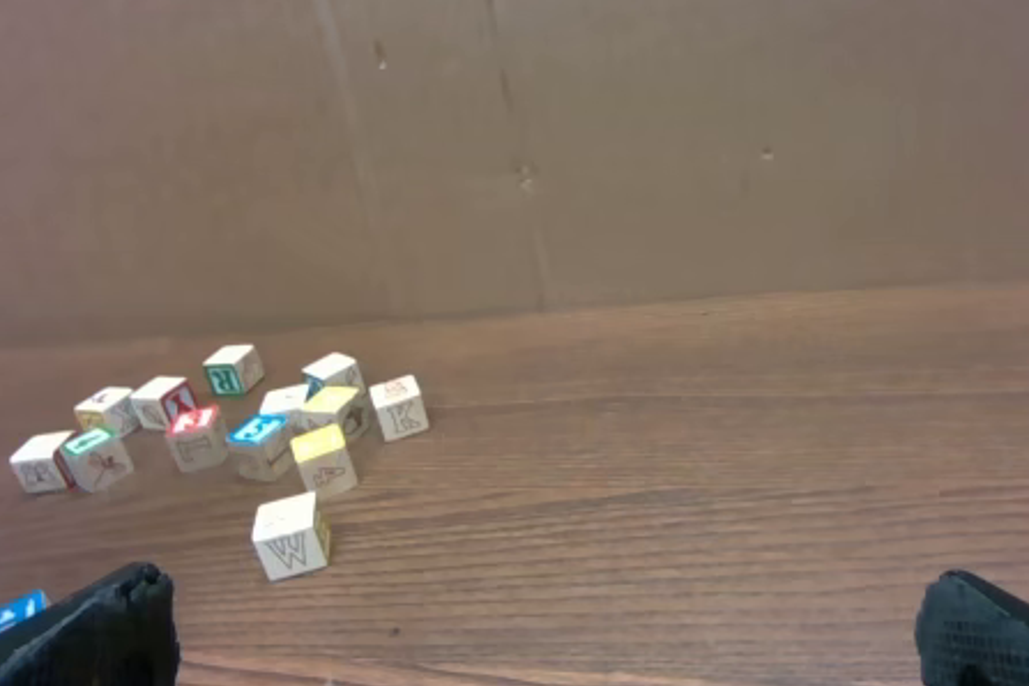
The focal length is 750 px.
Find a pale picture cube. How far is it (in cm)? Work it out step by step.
Pixel: (235, 367)
Edges: (206, 370), (263, 370)
Apparent size = 263 - 206 = 57 px
Real size ≈ 4.3 cm
Distance from the camera = focal length · real size / apparent size = 750 · 4.3 / 57 = 56.6 cm
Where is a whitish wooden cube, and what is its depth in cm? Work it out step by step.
Pixel: (291, 532)
Edges: (281, 499), (301, 572)
Apparent size = √((301 - 281)² + (572 - 499)²) = 76 px
Real size ≈ 4.0 cm
Distance from the camera = focal length · real size / apparent size = 750 · 4.0 / 76 = 39.5 cm
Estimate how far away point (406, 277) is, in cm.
67.9
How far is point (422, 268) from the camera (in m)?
0.67
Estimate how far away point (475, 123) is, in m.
0.60
